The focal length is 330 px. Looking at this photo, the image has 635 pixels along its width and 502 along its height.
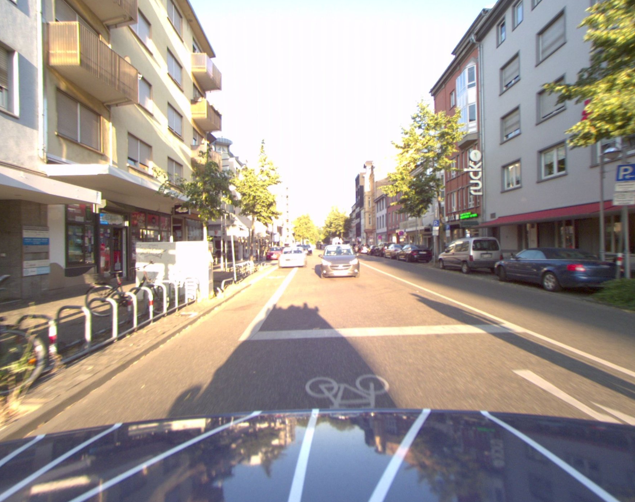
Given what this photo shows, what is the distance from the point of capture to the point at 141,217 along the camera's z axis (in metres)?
15.2

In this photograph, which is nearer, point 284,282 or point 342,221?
point 284,282

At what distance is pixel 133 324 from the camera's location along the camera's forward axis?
647 cm

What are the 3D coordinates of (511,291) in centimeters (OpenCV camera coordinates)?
(662, 136, 1126)

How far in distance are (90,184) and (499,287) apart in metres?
14.7

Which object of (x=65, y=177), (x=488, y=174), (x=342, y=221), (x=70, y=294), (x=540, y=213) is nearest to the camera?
(x=65, y=177)

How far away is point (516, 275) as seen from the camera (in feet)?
38.5

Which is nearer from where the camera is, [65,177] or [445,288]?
[65,177]

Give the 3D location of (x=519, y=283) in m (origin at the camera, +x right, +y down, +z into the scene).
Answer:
(7.10, 1.13, 11.61)

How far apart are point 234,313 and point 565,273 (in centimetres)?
945

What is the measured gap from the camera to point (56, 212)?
10.1 meters

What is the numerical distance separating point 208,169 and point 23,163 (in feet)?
16.0

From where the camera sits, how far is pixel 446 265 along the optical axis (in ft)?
59.4

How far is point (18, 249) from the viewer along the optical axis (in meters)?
8.78

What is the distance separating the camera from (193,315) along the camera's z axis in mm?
7874

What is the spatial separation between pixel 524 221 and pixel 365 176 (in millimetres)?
53503

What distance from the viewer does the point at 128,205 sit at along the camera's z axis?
14.1 metres

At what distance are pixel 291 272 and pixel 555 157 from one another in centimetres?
1507

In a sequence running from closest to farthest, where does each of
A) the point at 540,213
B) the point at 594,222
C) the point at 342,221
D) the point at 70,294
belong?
the point at 70,294, the point at 594,222, the point at 540,213, the point at 342,221

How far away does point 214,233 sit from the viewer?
3292 centimetres

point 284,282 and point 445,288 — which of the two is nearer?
point 445,288

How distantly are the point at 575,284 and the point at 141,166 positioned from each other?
57.8 feet

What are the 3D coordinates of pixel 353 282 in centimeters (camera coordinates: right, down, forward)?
(151, 132, 1360)
